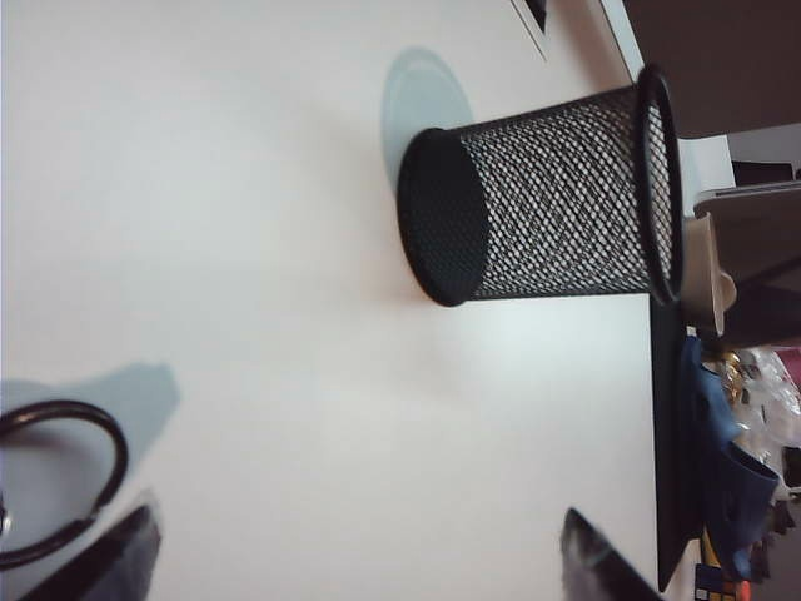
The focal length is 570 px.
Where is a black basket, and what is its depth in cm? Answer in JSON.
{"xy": [555, 200], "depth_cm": 22.0}
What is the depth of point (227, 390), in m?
0.161
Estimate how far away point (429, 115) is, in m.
0.265
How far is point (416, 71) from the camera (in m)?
0.257
